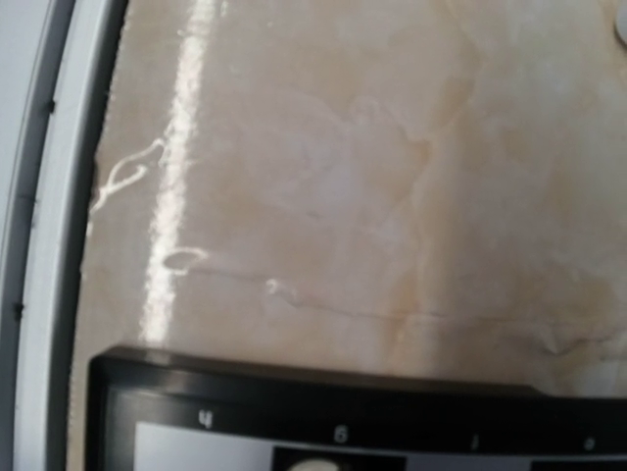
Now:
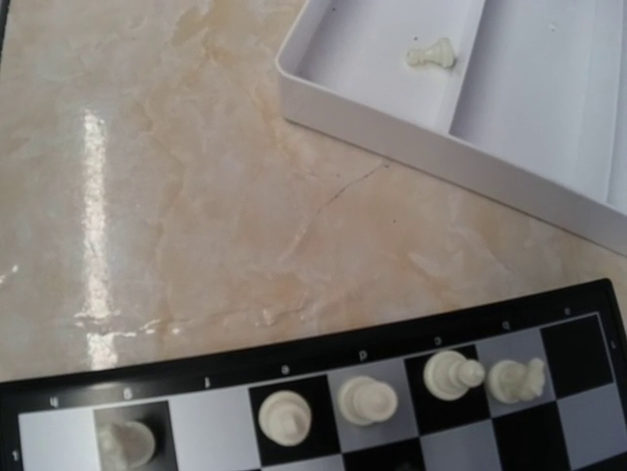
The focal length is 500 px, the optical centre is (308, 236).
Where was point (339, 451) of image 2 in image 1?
out of view
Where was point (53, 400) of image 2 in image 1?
[205, 416]
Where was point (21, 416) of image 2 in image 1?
[143, 426]
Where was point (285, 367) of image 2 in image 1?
[590, 440]
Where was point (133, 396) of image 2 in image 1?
[350, 441]
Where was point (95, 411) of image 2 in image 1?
[278, 450]
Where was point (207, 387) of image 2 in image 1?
[473, 449]
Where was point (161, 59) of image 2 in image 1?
out of view
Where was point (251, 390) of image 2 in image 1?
[534, 464]
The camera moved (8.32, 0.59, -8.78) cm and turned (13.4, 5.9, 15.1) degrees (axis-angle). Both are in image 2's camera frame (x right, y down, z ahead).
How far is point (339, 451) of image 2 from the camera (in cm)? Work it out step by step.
In image 1: out of view, so can't triangulate
Depth by eye ≈ 18.4 cm
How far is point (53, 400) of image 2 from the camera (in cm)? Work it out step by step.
In image 1: (205, 416)
Lens distortion: too large to triangulate
Depth by eye ≈ 18.3 cm
